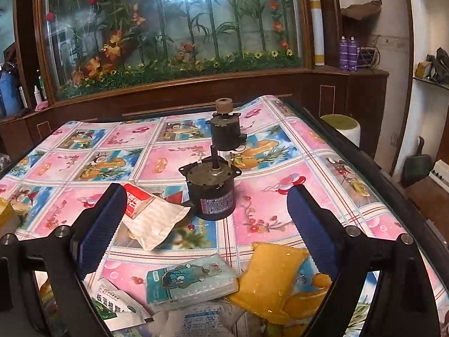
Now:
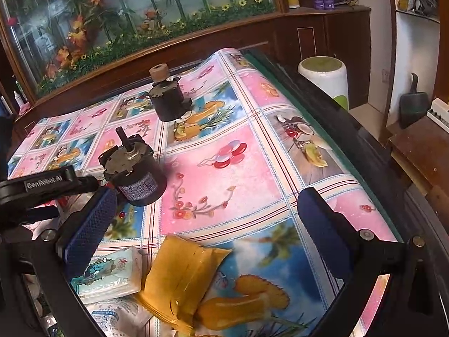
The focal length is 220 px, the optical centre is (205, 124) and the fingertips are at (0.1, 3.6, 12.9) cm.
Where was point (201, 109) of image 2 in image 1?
[255, 145]
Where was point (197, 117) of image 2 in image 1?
[252, 151]
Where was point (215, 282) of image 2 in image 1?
[296, 281]
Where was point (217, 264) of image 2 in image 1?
[298, 266]
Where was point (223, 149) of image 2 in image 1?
[285, 180]
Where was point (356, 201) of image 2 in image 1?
[391, 219]
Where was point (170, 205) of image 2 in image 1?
[243, 221]
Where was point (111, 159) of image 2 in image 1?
[192, 173]
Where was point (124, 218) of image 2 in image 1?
[195, 230]
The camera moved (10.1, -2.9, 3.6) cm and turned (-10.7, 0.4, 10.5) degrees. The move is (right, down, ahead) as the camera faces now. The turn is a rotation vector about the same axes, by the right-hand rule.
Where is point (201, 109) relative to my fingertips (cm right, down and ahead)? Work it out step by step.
Same point in image 1: (255, 145)
Lens distortion: small
Without the rotation = (255, 145) rotated by (10.7, -0.4, -10.5) degrees = (253, 95)
Shift in x = 253 − 201 = 52 px
Pixels from centre = 253 − 205 = 48 px
Depth = (focal length × move right − pixels from centre × move ahead) / shift = (220 × 10.1 − 48 × 3.6) / 52 = (2222 − 172.8) / 52 = 2049.2 / 52 = 39.4 cm
Right of the camera = (x − centre x) × depth / focal length = (201 − 205) × 39.4 / 220 = -0.7 cm
Down from the camera = (y − centre y) × depth / focal length = (109 − 124) × 39.4 / 220 = -2.7 cm
Offset = (right, down, depth) − fingertips = (-0.7, -2.7, 39.4) − (0.1, 3.6, 12.9) = (-0.8, -6.3, 26.5) cm
Is that point where the fingertips would close? no
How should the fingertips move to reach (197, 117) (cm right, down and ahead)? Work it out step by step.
Same point in image 1: (252, 151)
Lens distortion: small
Without the rotation = (252, 151) rotated by (10.7, -0.4, -10.5) degrees = (251, 101)
Shift in x = 251 − 197 = 54 px
Pixels from centre = 251 − 205 = 46 px
Depth = (focal length × move right − pixels from centre × move ahead) / shift = (220 × 10.1 − 46 × 3.6) / 54 = (2222 − 165.6) / 54 = 2056.4 / 54 = 38.1 cm
Right of the camera = (x − centre x) × depth / focal length = (197 − 205) × 38.1 / 220 = -1.4 cm
Down from the camera = (y − centre y) × depth / focal length = (117 − 124) × 38.1 / 220 = -1.2 cm
Offset = (right, down, depth) − fingertips = (-1.4, -1.2, 38.1) − (0.1, 3.6, 12.9) = (-1.5, -4.8, 25.2) cm
Is that point where the fingertips would close? no
